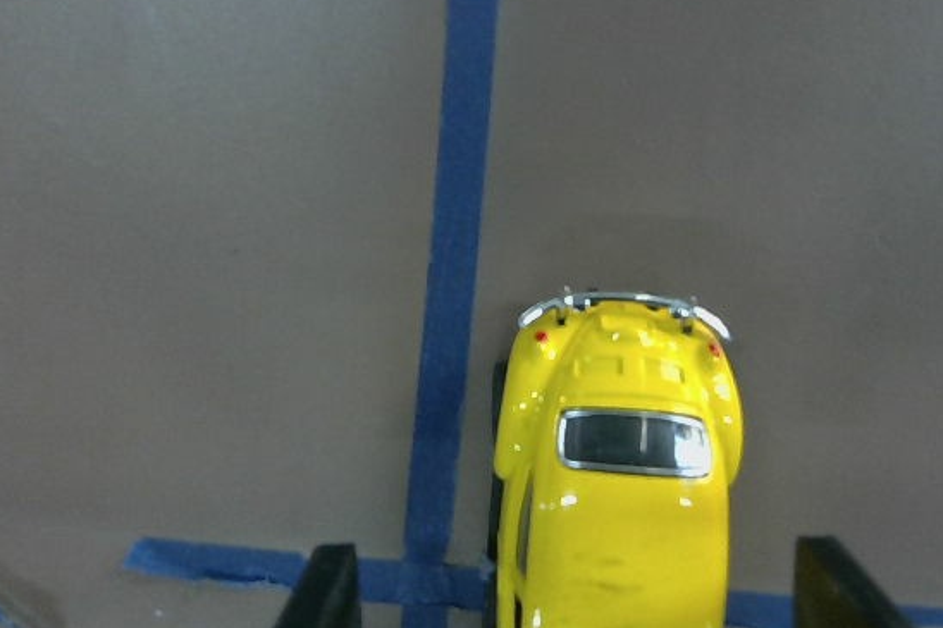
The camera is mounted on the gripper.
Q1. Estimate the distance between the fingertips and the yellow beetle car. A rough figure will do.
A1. 4 cm.

